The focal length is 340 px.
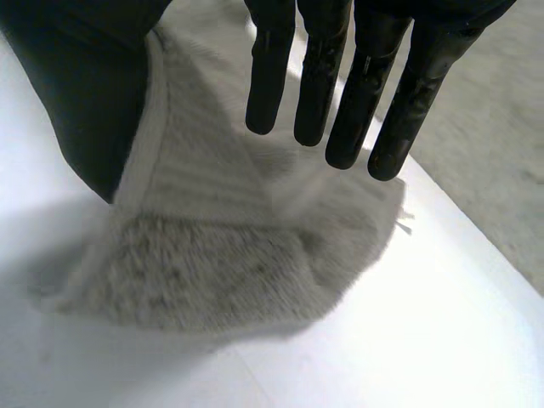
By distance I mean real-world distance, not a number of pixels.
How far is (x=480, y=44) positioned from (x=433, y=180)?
0.222 meters

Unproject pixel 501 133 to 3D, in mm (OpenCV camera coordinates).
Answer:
(366, -106, 523)

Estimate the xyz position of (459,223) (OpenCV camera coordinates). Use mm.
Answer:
(311, 36, 543)

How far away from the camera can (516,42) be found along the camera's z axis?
0.486 meters

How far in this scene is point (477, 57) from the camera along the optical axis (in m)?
0.515

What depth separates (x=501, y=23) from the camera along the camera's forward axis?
491 millimetres

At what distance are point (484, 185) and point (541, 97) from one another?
148 millimetres

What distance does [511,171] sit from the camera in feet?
1.728

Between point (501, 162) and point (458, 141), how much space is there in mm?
72

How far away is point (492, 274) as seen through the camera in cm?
49.7

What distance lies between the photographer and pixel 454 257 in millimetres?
471

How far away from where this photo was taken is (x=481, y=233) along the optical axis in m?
0.567

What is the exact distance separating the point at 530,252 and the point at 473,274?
0.157 metres

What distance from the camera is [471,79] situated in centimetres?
52.6

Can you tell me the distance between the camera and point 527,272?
0.547 metres

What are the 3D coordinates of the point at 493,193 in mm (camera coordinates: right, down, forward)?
(370, -13, 547)
